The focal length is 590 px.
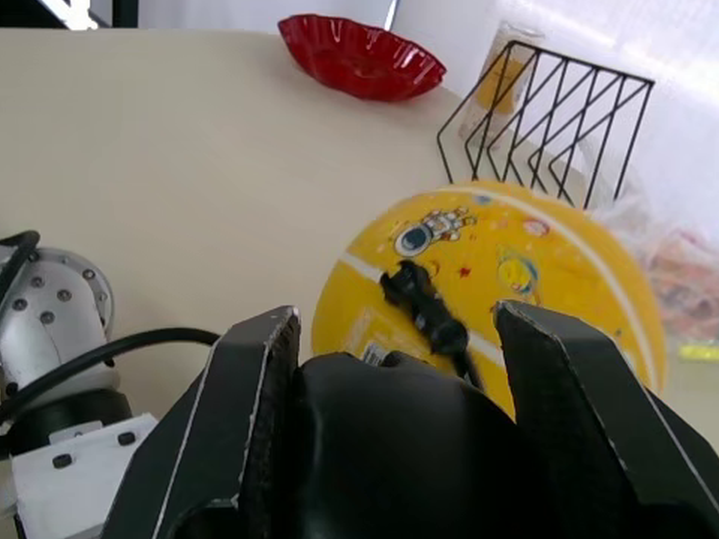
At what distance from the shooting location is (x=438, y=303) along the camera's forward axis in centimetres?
21.4

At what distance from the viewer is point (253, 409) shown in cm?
6.6

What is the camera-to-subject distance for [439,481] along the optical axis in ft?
0.23

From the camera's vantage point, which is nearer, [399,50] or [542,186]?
[542,186]

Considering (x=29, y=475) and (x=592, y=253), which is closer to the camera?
(x=29, y=475)

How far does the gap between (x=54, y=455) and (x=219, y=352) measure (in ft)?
0.49

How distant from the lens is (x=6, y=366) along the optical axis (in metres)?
0.23

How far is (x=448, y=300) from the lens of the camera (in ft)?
0.78

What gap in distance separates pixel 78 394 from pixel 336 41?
780 mm

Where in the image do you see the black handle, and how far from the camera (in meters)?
(385, 502), 0.068 meters

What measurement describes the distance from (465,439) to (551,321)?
0.02m

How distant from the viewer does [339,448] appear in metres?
0.07

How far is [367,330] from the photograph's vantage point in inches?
9.96

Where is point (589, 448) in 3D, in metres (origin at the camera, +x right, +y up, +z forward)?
(0.025, -0.020, 0.065)

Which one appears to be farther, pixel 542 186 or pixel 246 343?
pixel 542 186

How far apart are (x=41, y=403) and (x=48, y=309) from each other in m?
0.04

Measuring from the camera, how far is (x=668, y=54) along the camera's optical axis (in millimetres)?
749

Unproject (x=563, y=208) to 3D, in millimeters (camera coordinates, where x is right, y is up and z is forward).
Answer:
(94, 28, 275)
